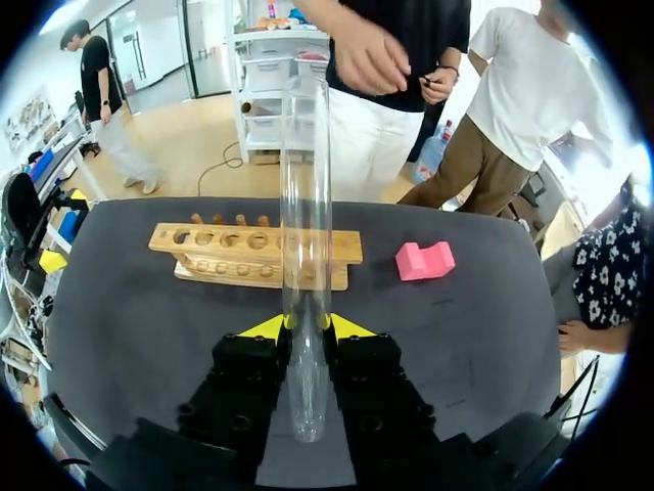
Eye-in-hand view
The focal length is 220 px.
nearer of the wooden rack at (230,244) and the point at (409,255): the wooden rack at (230,244)
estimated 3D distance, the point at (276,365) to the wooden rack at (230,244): 17 centimeters
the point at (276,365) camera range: 7 centimeters
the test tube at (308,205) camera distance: 9 centimeters
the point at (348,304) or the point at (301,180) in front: the point at (301,180)
